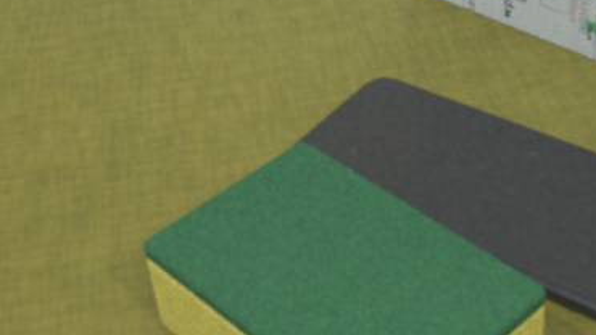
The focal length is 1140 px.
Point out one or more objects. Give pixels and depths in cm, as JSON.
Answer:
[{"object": "phone", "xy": [522, 195], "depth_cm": 42.4}, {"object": "sponge", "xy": [348, 316], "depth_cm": 34.4}]

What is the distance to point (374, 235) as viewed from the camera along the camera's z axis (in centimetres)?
37.0

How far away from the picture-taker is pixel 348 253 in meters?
0.365

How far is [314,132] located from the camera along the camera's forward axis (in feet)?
1.526

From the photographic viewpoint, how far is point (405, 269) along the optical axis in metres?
0.357
